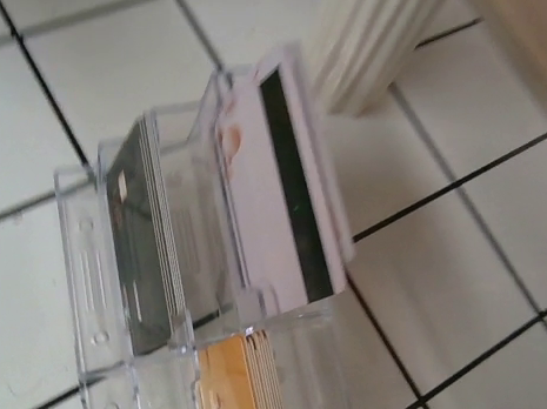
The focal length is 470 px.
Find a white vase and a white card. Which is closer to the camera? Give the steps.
White vase: at (378, 37), depth: about 22.8 cm
White card: at (284, 188), depth: about 16.5 cm
Compare the depths: 16.5 < 22.8
Closer: white card
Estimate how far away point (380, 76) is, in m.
0.26
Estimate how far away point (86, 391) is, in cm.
22.9
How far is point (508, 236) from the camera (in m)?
0.30
